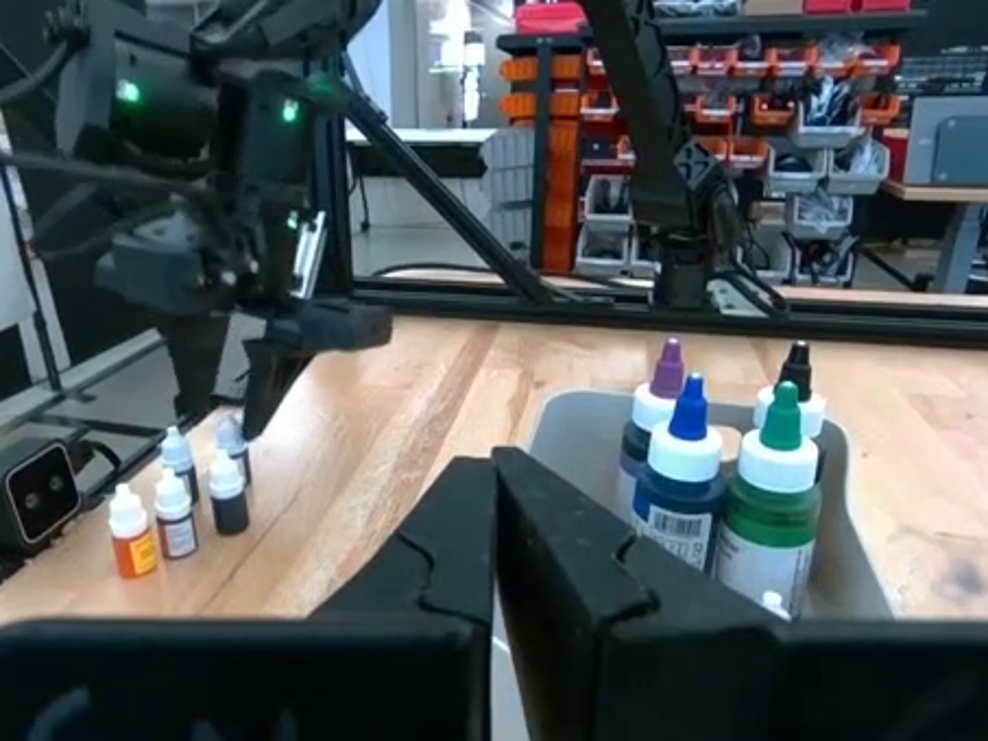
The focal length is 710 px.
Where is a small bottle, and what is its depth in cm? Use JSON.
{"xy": [136, 545], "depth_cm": 35.5}
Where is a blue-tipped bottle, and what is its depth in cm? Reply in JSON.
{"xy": [677, 497], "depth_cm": 29.3}
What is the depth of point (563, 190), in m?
2.500
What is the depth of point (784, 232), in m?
2.087
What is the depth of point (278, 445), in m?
0.488
